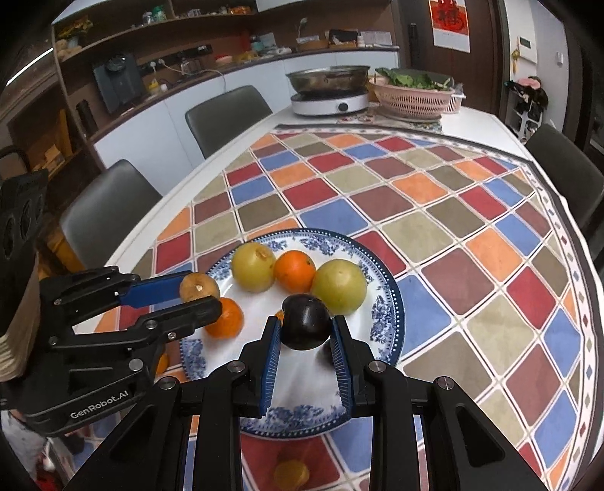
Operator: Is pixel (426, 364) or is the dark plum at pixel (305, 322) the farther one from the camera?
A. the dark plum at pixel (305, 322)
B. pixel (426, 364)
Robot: B
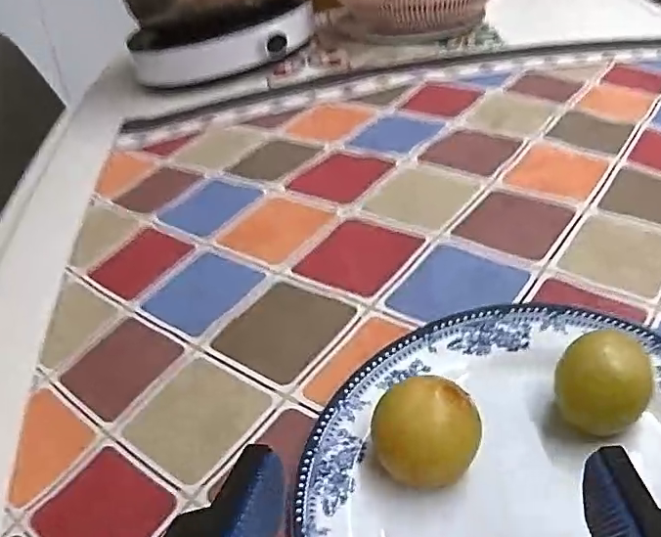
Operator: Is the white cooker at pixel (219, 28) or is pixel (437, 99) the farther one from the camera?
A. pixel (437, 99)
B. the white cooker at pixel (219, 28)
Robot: B
